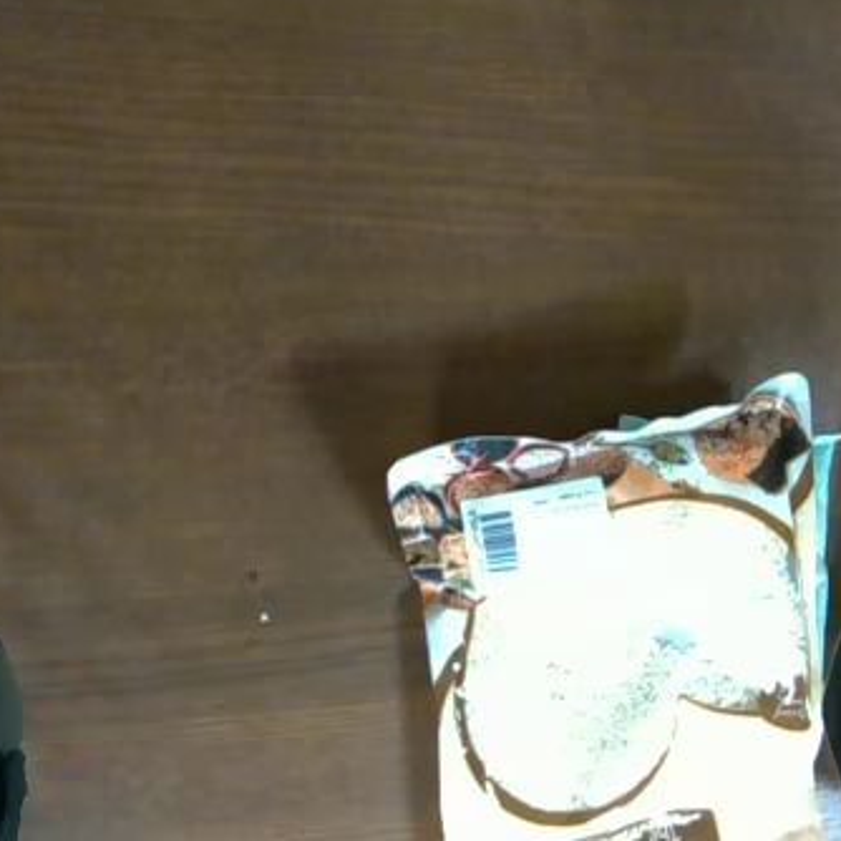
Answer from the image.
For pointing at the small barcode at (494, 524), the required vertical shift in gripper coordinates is down.
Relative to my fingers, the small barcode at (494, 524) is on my right.
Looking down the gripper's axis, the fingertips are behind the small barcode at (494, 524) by 6.3 inches.
